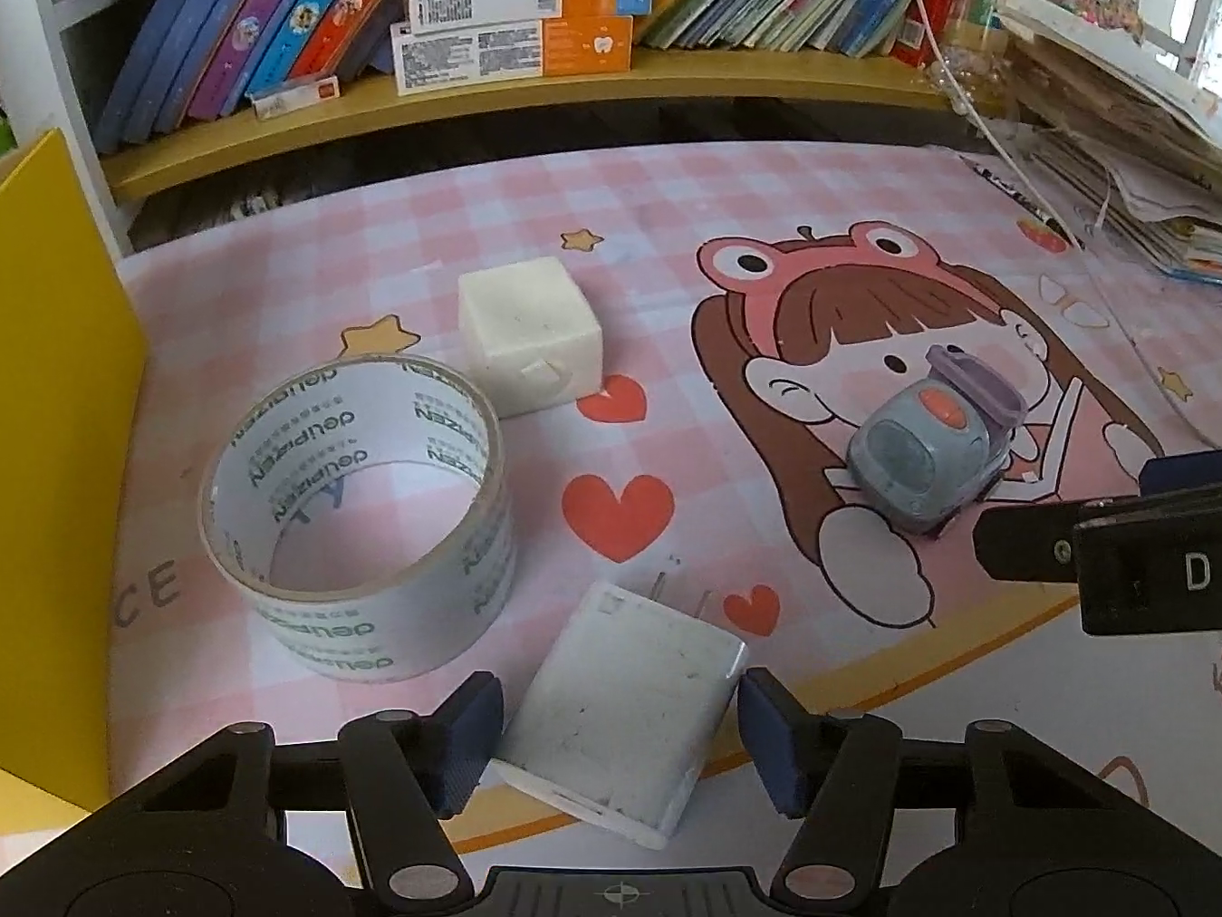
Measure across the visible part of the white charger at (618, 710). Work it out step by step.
Physical size ~ 4.2 cm
Edge pixels: (536, 675), (709, 750)
Apparent size = sqrt((709 - 536)**2 + (750 - 675)**2) = 189 px
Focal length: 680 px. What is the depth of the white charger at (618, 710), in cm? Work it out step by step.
Distance = focal length * physical size / apparent size = 680 * 4.2 / 189 = 15.1 cm
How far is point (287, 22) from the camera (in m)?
0.295
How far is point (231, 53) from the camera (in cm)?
29.5
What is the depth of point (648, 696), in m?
0.145
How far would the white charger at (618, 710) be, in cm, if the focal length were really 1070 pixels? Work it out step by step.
Distance = focal length * physical size / apparent size = 1070 * 4.2 / 189 = 23.8 cm
